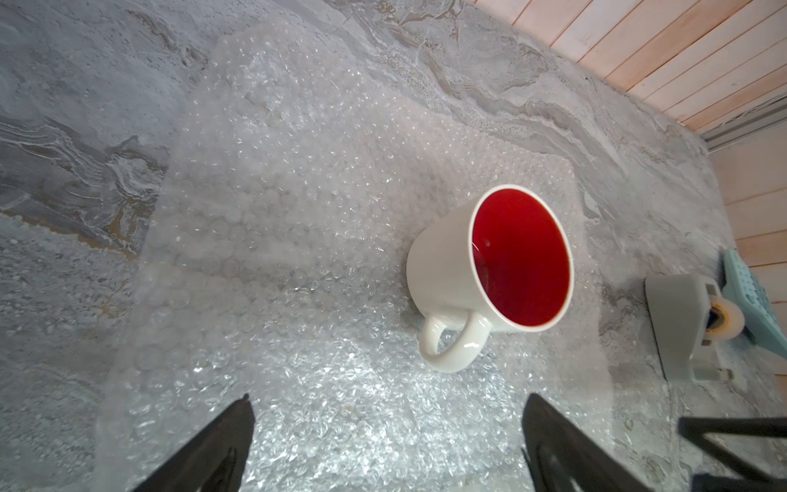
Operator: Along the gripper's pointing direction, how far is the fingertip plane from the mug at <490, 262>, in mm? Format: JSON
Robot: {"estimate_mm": 146}
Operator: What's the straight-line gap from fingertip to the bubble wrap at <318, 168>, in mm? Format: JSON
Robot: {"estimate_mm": 169}
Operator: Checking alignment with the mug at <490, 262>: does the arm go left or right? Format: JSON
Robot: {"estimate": "right"}
